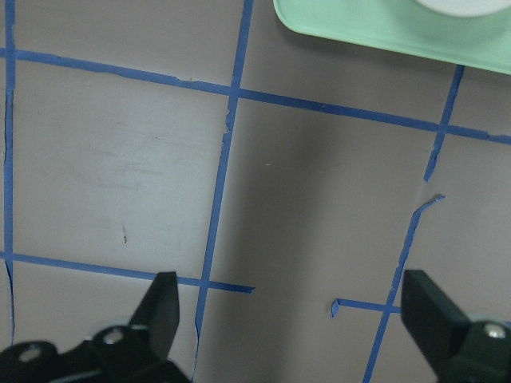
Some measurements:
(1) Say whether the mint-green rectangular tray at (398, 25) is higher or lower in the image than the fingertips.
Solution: higher
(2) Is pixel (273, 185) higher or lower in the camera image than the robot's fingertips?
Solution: higher
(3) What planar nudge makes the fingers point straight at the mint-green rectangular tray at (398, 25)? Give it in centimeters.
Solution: 12.3 centimeters to the right / 15.8 centimeters up
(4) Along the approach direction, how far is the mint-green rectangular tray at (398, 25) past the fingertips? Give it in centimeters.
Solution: ~26.8 centimeters
